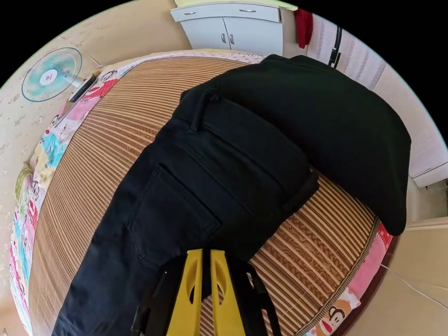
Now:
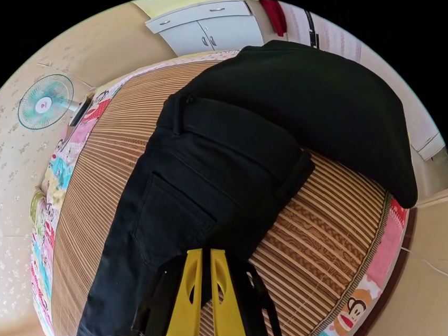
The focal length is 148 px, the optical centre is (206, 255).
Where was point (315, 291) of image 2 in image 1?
[302, 298]
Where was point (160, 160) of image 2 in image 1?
[170, 154]
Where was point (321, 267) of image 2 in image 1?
[309, 277]
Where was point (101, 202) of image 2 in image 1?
[94, 186]
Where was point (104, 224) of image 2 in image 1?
[95, 210]
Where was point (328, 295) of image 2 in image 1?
[313, 302]
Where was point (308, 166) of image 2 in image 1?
[314, 186]
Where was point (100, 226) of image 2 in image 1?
[90, 212]
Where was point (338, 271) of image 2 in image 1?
[324, 282]
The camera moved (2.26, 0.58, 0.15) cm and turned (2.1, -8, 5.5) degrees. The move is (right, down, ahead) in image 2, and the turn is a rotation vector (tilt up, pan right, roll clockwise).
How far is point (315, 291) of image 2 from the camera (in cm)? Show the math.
Same point in image 1: (302, 298)
Lens distortion: too large to triangulate
Depth: about 13.0 cm
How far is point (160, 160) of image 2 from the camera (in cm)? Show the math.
Same point in image 1: (170, 154)
Lens distortion: too large to triangulate
Depth: about 14.3 cm
